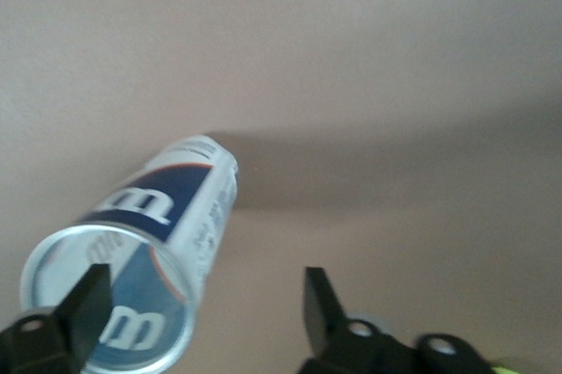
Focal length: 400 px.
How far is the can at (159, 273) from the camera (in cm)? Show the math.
True size ≈ 6.7 cm
Endpoints: (104, 200), (195, 321)
Size in the image = √((195 − 104)² + (321 − 200)²) = 151 px
Depth = focal length × true size ÷ size in the image = 400 × 6.7 ÷ 151 = 17.7 cm
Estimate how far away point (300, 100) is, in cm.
34.5
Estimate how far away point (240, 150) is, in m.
0.361
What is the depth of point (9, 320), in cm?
43.2
